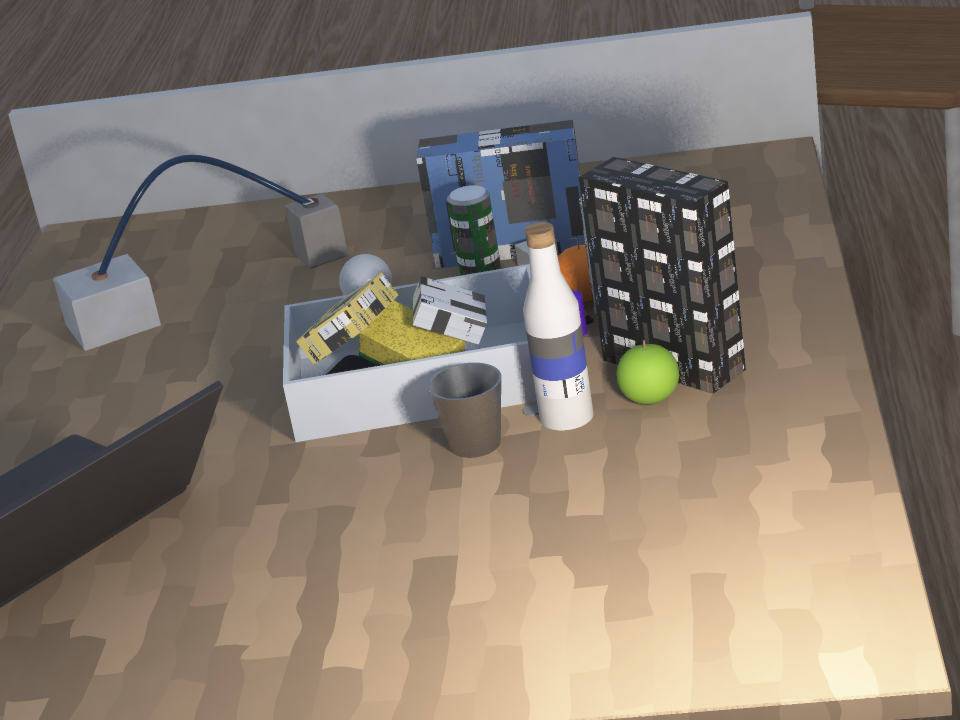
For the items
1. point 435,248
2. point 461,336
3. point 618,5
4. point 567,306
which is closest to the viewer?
point 567,306

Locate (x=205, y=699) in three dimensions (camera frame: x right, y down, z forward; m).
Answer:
(-0.254, 0.314, 1.802)

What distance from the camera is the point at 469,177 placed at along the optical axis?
8.126ft

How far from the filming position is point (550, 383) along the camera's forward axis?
210.5cm

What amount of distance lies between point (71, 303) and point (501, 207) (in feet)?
1.828

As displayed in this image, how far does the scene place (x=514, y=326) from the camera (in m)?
2.357

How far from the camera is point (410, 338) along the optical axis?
223.2cm

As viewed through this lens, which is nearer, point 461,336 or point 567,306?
point 567,306

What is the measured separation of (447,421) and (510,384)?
12.3 centimetres

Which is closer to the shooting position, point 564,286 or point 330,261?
point 564,286

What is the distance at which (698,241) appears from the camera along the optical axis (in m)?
2.064

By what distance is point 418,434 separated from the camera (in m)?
2.170

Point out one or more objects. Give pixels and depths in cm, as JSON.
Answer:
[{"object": "bottle", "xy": [555, 337], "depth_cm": 207.6}]

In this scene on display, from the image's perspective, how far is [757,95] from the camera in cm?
271.3

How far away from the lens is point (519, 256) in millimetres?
2486

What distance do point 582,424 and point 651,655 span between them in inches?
16.67

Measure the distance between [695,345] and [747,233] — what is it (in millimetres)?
401

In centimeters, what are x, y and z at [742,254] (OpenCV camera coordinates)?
(32.9, -13.2, 244.4)
